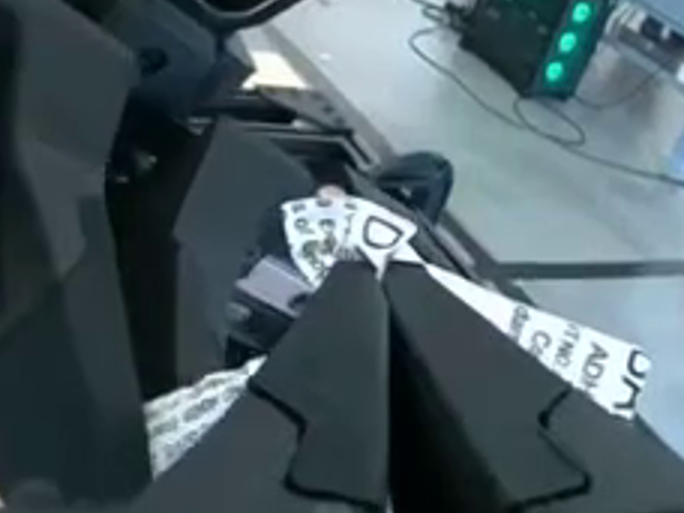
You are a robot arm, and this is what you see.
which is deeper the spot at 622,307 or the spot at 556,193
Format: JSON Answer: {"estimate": "spot at 556,193"}
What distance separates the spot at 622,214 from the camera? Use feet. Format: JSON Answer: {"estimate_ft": 10.0}
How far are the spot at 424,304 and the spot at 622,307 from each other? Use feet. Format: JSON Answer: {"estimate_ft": 8.4}
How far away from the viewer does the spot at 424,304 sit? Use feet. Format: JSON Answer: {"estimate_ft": 0.3}
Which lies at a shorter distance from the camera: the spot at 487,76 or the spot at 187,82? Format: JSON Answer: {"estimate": "spot at 187,82"}
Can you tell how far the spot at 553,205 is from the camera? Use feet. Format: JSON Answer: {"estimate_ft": 9.7}
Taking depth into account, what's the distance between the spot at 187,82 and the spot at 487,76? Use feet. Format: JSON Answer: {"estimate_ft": 12.1}
